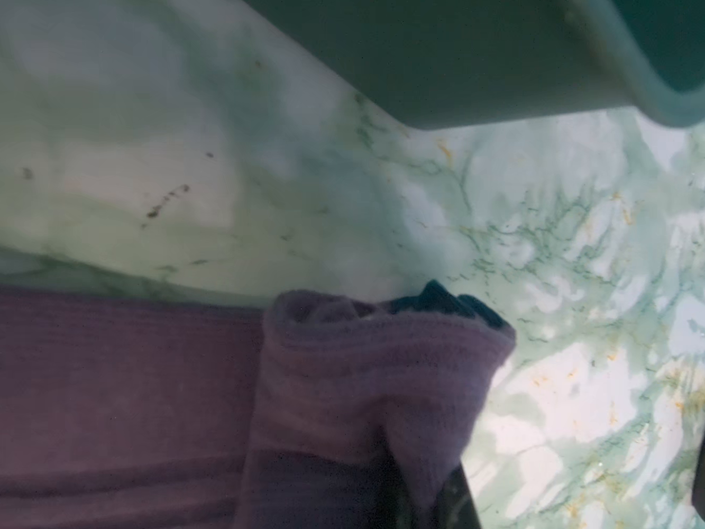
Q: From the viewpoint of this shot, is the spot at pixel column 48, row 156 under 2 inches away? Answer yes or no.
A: no
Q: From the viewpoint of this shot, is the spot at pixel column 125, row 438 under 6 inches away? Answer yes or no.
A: yes
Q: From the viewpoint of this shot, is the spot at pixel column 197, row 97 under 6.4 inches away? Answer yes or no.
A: yes
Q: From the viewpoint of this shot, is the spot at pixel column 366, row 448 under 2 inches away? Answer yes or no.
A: no
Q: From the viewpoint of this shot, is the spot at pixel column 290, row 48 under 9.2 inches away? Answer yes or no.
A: yes
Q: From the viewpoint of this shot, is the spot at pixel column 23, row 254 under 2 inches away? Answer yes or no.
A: no
